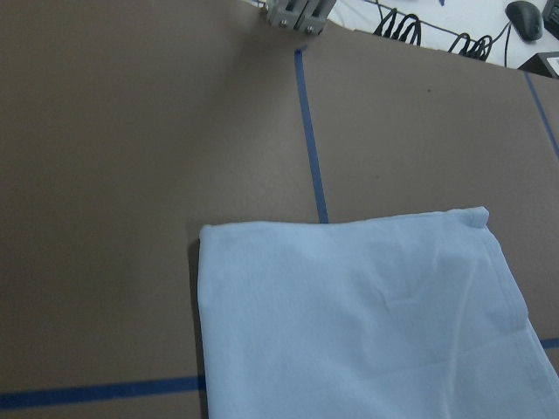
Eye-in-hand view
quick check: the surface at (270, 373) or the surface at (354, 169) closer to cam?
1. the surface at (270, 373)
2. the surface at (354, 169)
1. the surface at (270, 373)
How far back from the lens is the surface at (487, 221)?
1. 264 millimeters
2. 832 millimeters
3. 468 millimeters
3. 468 millimeters
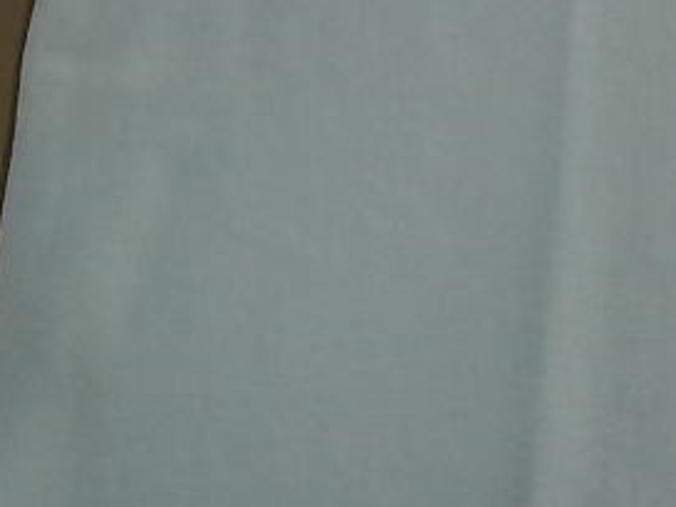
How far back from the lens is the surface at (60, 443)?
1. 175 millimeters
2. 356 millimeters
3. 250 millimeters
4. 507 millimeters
3. 250 millimeters
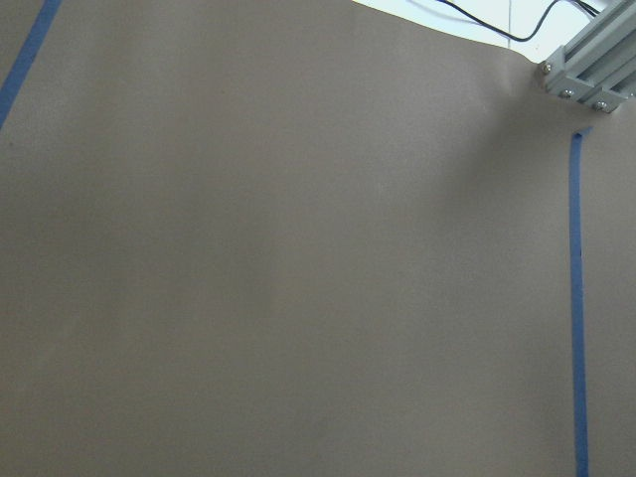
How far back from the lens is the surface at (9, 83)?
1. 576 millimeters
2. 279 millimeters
2. 279 millimeters
